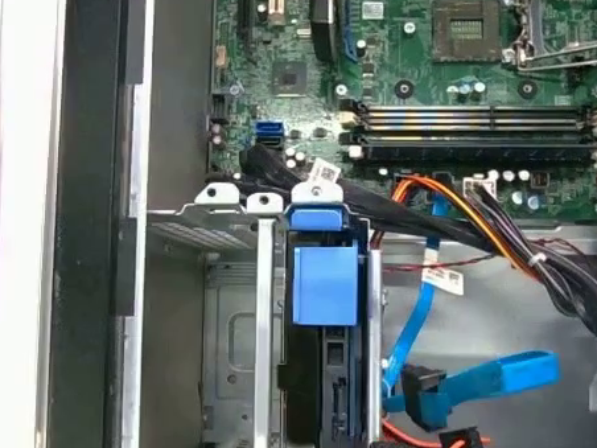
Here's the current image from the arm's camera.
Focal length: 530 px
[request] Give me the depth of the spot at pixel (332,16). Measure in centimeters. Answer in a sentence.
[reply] The spot at pixel (332,16) lies at roughly 26.7 centimeters from the camera.
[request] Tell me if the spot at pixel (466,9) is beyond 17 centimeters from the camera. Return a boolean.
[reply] True
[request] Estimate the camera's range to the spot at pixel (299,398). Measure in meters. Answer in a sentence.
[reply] The spot at pixel (299,398) has a depth from the camera of 0.175 meters.
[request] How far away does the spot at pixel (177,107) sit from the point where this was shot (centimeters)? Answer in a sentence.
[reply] The spot at pixel (177,107) sits 26.4 centimeters from the camera.
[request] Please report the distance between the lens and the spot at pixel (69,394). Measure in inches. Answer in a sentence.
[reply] The spot at pixel (69,394) has a depth from the camera of 6.3 inches.
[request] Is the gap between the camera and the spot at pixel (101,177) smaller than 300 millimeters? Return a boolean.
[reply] True
